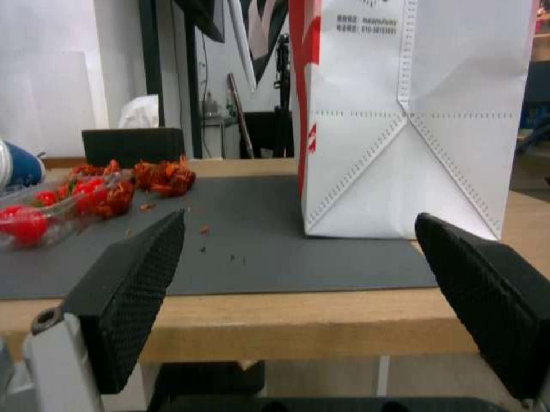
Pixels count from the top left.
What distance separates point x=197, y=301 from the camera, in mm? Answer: About 210 mm.
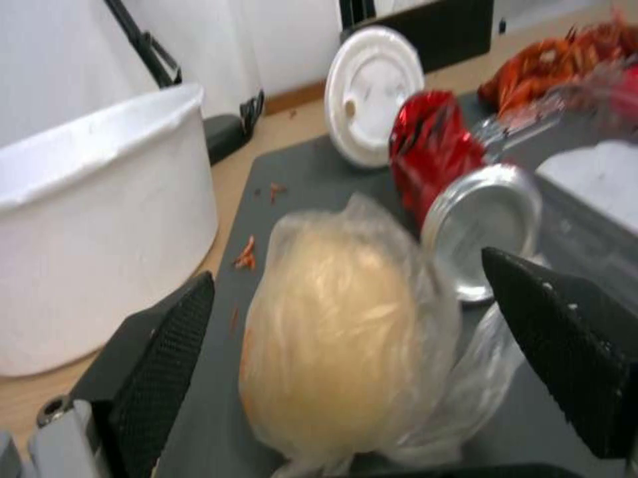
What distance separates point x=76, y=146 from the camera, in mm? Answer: About 331 mm.
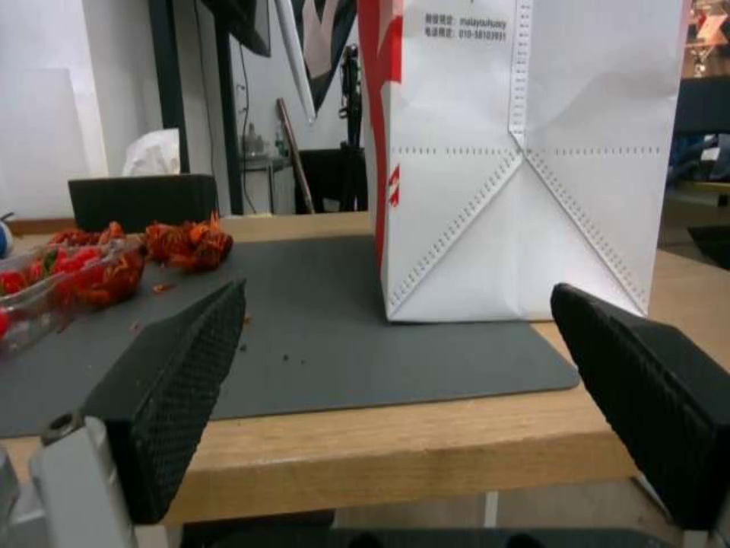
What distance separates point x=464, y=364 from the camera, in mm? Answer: About 231 mm.
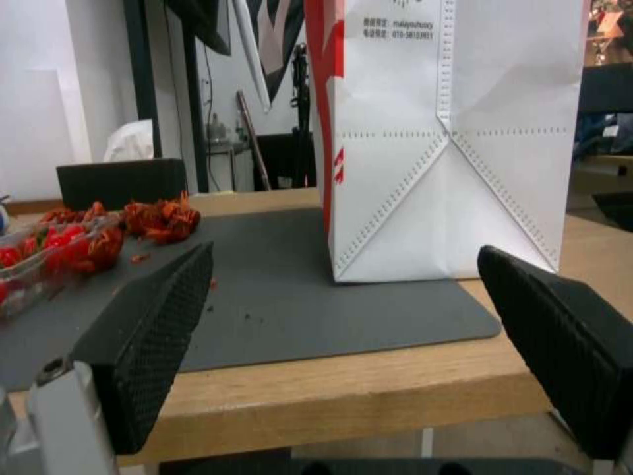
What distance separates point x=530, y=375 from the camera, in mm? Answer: About 174 mm.
